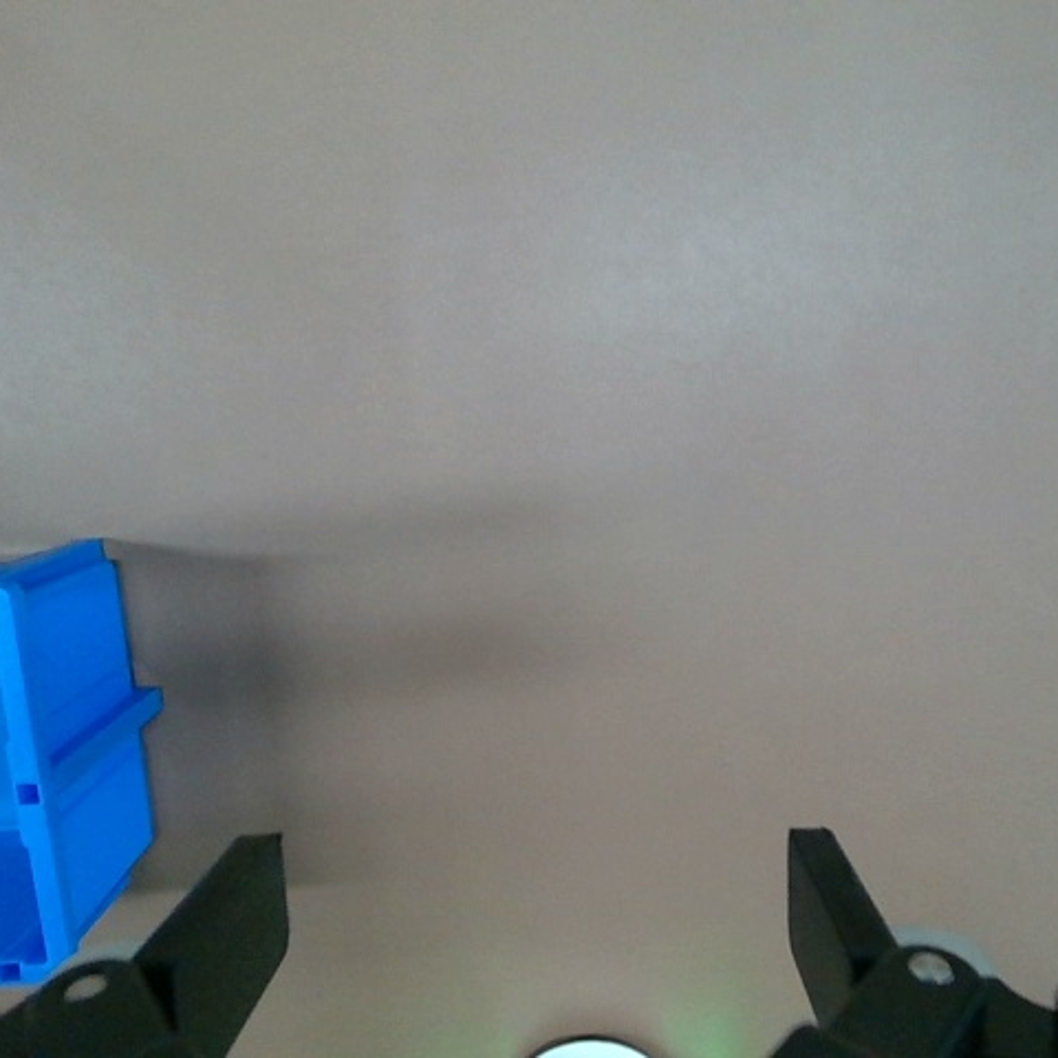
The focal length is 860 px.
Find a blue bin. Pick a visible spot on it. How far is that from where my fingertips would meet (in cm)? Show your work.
Where the fingertips would meet: at (537, 843), depth ≈ 16.4 cm
Blue bin: at (27, 770), depth ≈ 48.6 cm
Forward = object depth - fingertip depth = 48.6 - 16.4 = 32.2 cm
Right of the fingertips ≈ -31.5 cm
Down from the fingertips ≈ 7.7 cm
Straight-line distance = sqrt(forward^2 + right^2 + down^2) = sqrt(32.2^2 + (-31.5)^2 + 7.7^2) = 45.7 cm
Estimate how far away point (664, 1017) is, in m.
0.699
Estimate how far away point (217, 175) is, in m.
0.571
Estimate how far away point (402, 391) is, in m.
0.600
